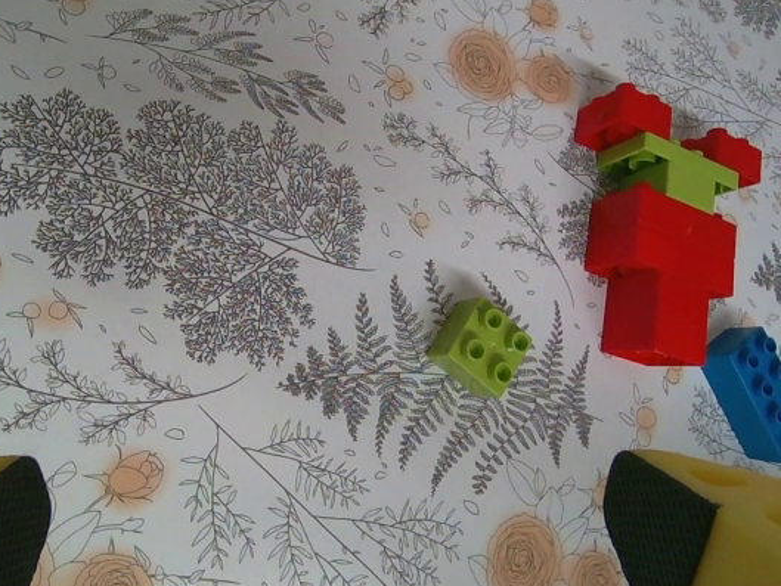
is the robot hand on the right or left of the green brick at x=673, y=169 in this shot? left
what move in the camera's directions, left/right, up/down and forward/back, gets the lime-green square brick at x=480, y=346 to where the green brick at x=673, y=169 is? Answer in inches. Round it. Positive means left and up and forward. (-4, 3, 2)
